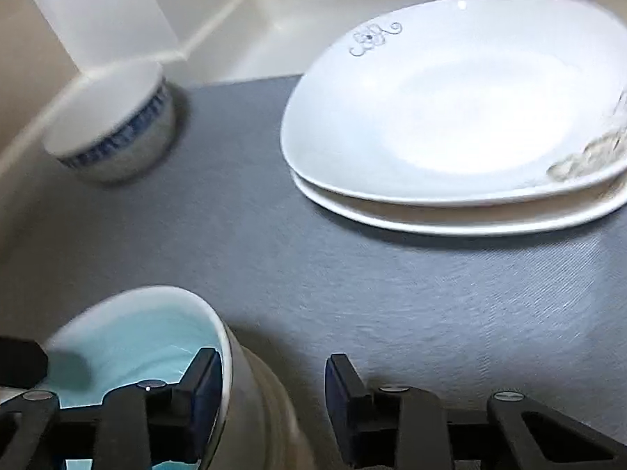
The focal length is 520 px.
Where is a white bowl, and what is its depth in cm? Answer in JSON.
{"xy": [114, 128], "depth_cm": 35.6}
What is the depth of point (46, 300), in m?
0.348
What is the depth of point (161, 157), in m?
0.413
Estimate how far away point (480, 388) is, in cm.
18.7
